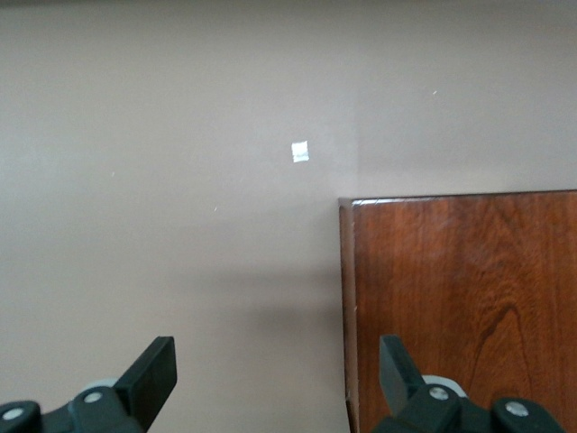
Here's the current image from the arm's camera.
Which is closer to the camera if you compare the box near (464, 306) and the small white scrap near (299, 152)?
box

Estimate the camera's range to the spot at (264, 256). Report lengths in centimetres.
57.1

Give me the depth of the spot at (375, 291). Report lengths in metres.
0.354

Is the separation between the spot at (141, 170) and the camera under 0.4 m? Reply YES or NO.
NO

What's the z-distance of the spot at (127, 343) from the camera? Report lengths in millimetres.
593

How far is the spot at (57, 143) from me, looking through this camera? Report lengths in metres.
0.579

